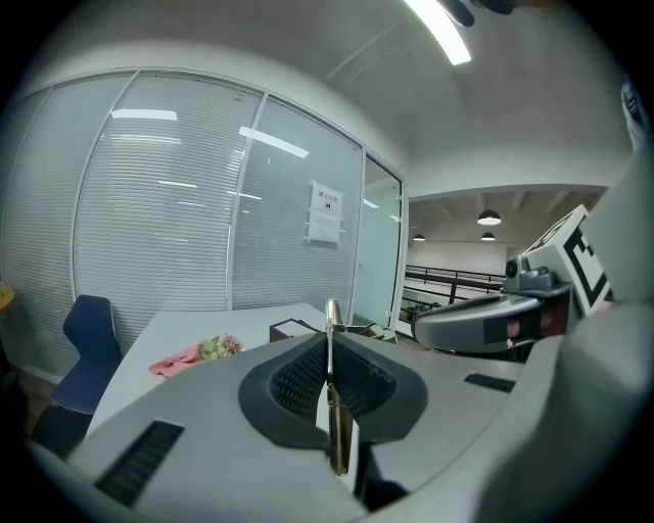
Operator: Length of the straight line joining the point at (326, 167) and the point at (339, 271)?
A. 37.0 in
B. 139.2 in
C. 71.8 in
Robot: A
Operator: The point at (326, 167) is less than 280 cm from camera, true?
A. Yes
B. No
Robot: A
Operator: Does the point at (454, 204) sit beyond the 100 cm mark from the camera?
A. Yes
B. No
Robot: A
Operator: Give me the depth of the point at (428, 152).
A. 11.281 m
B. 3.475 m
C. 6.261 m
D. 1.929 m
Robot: D
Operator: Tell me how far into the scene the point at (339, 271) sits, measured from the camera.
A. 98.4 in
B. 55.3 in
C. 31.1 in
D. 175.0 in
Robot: B
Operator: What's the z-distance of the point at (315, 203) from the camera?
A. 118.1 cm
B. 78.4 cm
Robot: A
